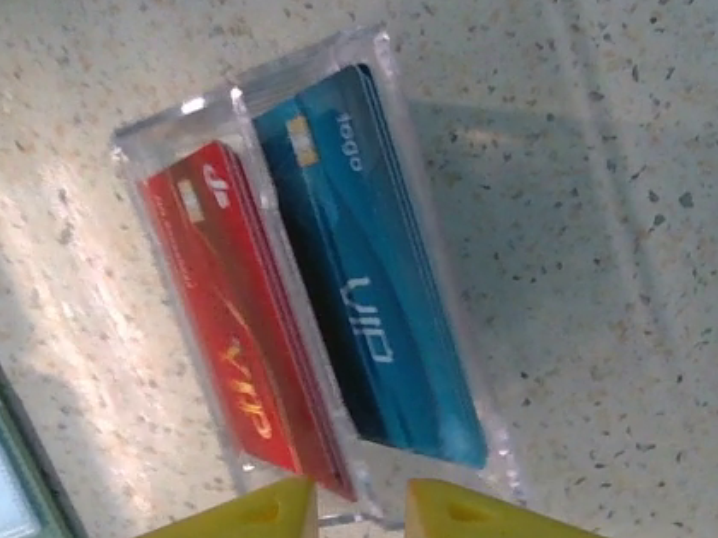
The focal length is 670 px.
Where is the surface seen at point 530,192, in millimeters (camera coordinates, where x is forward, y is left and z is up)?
(188, -48, 22)

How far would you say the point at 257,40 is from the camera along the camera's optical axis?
188 mm

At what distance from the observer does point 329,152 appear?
0.142 meters

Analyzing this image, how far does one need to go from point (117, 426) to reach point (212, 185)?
0.101 m

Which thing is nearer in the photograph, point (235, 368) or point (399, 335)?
point (399, 335)

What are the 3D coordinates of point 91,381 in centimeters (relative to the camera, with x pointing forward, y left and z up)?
(21.1, 8.5, -3.6)

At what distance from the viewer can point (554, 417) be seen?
19.9 centimetres

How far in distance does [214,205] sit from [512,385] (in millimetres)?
102

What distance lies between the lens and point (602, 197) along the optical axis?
18.6cm

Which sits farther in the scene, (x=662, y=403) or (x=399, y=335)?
(x=662, y=403)

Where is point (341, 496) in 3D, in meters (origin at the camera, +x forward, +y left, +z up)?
(0.161, 0.004, -0.055)

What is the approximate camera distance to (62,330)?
0.686 feet

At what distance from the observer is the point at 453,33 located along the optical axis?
182 millimetres

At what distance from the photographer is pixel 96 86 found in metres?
0.195

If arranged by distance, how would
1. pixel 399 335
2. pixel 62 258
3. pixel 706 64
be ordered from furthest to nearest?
pixel 62 258, pixel 706 64, pixel 399 335

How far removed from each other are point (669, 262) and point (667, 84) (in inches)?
1.91

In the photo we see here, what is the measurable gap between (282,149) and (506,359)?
9.2cm

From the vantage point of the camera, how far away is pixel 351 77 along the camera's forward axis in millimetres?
130

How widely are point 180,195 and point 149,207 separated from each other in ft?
0.084

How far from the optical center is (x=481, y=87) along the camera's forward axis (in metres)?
0.184

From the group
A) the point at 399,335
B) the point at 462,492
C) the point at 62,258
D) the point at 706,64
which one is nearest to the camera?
the point at 462,492

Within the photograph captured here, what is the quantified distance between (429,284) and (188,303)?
0.290 ft
